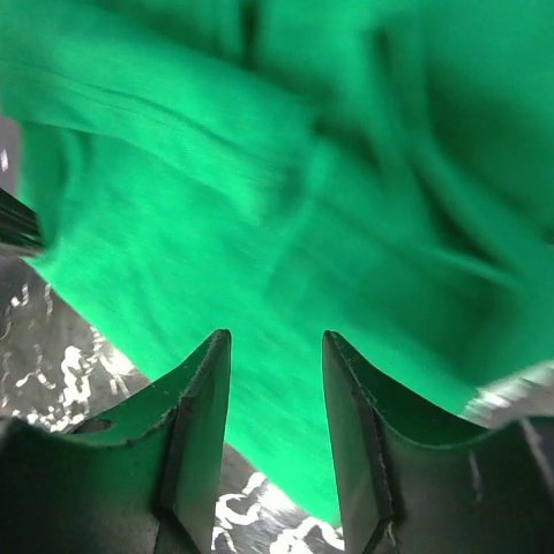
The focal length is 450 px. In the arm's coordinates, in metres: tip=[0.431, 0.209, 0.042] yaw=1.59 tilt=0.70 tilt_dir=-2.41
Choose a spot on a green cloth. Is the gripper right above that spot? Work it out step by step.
Green cloth: pixel (279, 172)
Spot straight below the gripper: (313, 308)
Gap right in the image ≈ -0.011 m
Gap up in the image ≈ 0.051 m
Image right, in the arm's axes = (cos(yaw), sin(yaw)) = (cos(1.59), sin(1.59)) = (-0.019, 1.000)
Image up, in the arm's axes = (-sin(yaw), cos(yaw)) = (-1.000, -0.019)
Move = gap right × image right + gap up × image up = -0.011 × (-0.019, 1.000) + 0.051 × (-1.000, -0.019) = (-0.051, -0.012) m
Target = tip + move = (0.431, 0.209) + (-0.051, -0.012) = (0.380, 0.197) m
Length of the move = √((-0.051)² + (-0.012)²) = 0.052 m
Lined up (within 0.02 m)? 0.052 ≥ 0.02, so no
